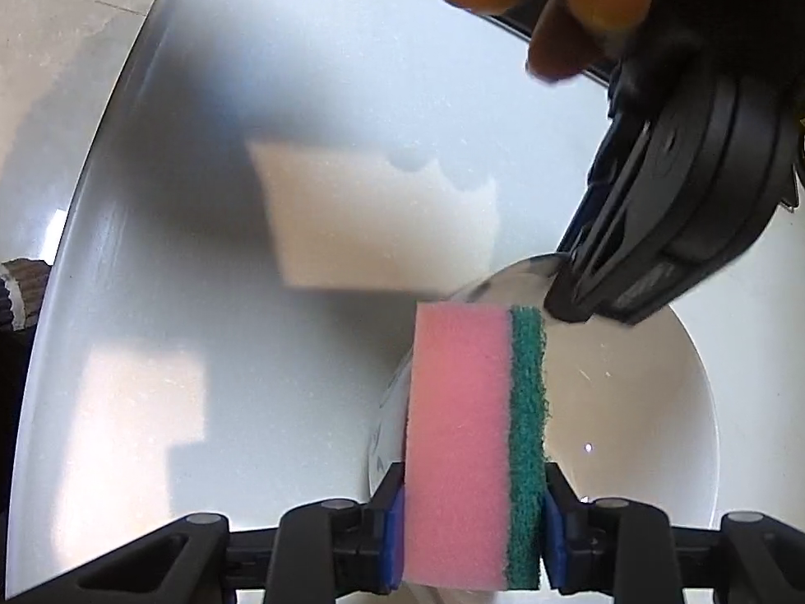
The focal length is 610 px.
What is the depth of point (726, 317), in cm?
38.9
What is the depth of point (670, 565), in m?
0.076
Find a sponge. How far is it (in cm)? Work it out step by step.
Pixel: (474, 460)
Opposite edges: (406, 444), (542, 448)
Span in the image = √((542 − 406)² + (448 − 444)²) = 136 px
True span ≈ 2.8 cm
Distance = focal length × true span ÷ span in the image = 610 × 2.8 ÷ 136 = 12.6 cm
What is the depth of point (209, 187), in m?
0.225
